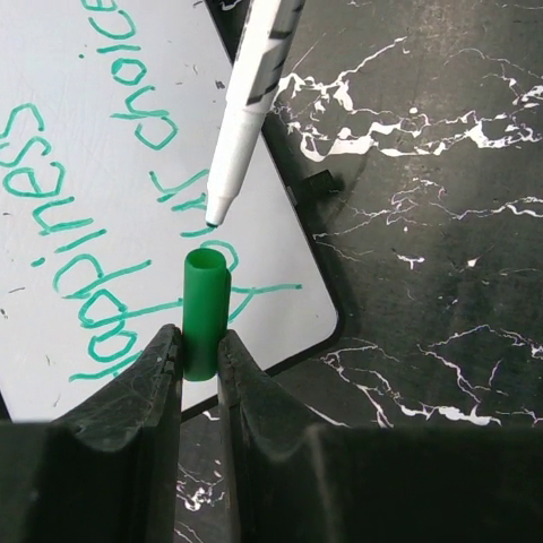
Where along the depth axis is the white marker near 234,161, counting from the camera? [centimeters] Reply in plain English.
Somewhere near 10.8 centimeters.
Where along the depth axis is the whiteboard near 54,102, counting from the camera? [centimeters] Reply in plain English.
Somewhere near 27.7 centimeters.
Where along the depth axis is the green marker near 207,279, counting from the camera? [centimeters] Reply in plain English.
Somewhere near 12.4 centimeters.
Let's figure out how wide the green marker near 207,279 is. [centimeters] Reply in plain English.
Just about 1.2 centimeters.
